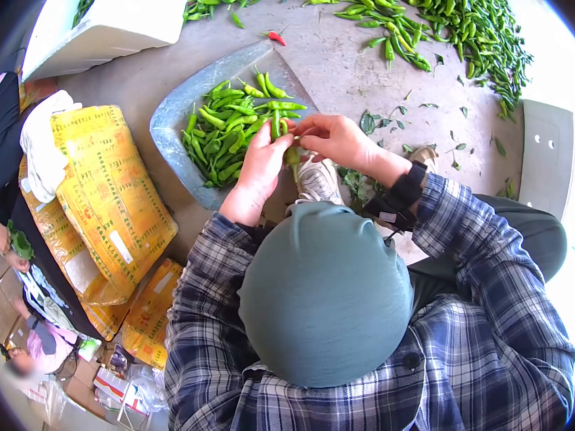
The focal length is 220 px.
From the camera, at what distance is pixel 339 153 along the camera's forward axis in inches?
10.86

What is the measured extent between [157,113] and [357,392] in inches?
20.97

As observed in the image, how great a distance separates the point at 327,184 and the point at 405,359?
389 mm

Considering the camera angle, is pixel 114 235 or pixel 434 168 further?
pixel 434 168

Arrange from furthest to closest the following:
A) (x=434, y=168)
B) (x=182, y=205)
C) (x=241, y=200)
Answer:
(x=182, y=205)
(x=434, y=168)
(x=241, y=200)

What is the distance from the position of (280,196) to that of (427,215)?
345 millimetres

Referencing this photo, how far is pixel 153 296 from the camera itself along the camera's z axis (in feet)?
1.688

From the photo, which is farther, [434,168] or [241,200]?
[434,168]

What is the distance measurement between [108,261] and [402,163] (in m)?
0.545

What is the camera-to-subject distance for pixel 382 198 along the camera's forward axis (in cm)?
28.3

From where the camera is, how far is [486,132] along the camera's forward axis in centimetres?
43.3

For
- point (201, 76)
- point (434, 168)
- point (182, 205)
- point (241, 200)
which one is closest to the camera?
point (241, 200)

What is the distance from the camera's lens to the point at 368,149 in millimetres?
259

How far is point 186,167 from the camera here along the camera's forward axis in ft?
1.478

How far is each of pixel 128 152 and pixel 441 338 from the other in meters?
0.701

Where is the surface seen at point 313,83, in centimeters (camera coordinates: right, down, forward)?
(5.7, -29.8, 43.0)

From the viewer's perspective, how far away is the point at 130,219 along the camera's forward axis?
432 millimetres

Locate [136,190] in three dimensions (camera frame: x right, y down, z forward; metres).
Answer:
(-0.389, -0.069, 0.471)

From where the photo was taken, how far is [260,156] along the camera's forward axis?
0.959 ft

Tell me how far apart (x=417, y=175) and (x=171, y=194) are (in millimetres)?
608

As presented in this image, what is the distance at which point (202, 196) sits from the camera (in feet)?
1.495

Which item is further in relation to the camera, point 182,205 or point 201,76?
point 182,205

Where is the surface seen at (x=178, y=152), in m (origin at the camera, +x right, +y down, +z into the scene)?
(-0.248, -0.144, 0.443)
